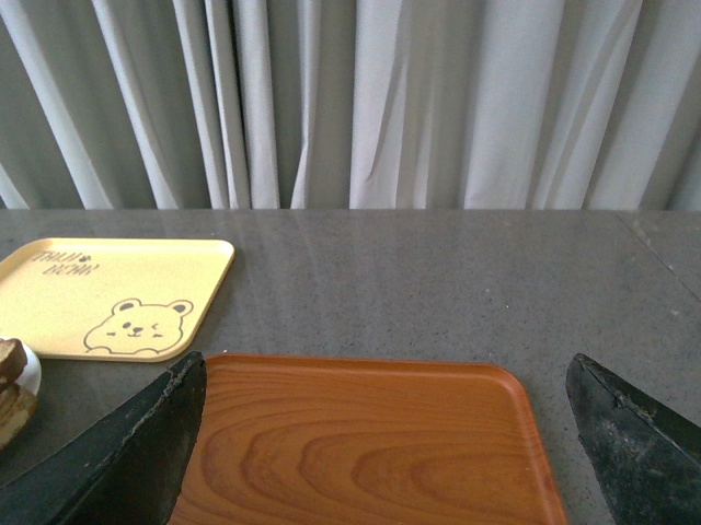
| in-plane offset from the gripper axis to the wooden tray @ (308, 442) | Left by 4.3 cm; down by 22.8 cm. |
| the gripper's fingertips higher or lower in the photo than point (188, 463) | Higher. |
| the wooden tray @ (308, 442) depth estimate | 35.0 cm. |
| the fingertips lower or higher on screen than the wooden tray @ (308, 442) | Higher. |
